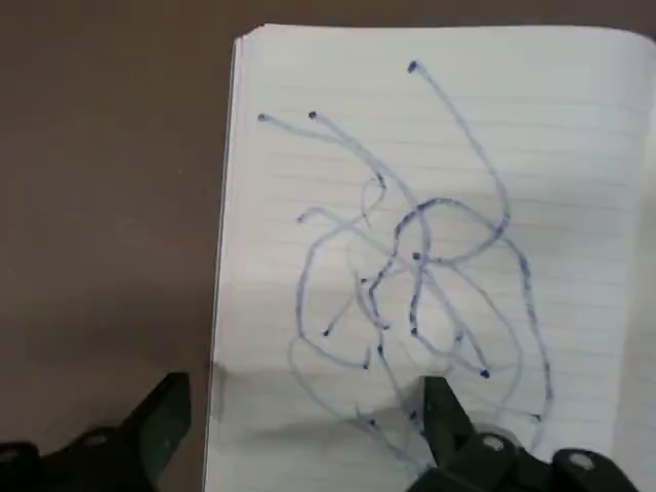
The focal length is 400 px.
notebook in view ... True
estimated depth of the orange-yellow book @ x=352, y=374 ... Orange-yellow book not visible
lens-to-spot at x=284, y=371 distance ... 15.0 centimetres
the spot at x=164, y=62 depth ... 15.3 centimetres
